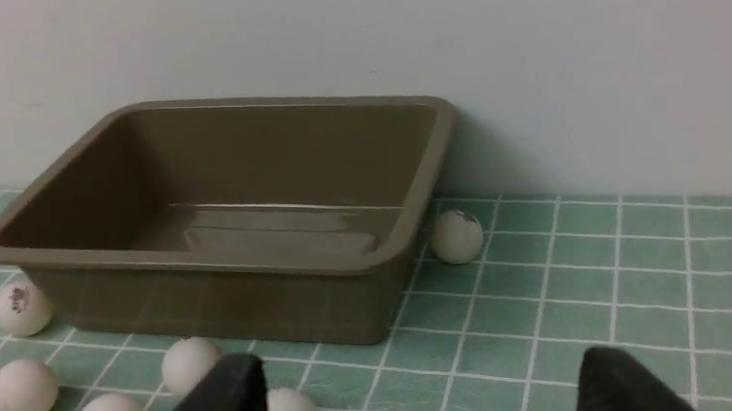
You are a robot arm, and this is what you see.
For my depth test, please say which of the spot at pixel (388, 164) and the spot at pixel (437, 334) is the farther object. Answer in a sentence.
The spot at pixel (388, 164) is further away.

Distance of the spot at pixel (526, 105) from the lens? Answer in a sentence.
It's roughly 67.5 centimetres from the lens.

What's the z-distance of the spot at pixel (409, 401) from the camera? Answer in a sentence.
Its depth is about 54.3 centimetres.

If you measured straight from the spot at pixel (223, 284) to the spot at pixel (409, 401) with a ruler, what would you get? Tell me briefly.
Around 13.7 centimetres, point to point.

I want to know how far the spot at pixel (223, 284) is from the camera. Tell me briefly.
Close to 55.3 centimetres.

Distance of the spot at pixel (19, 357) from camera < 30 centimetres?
No.

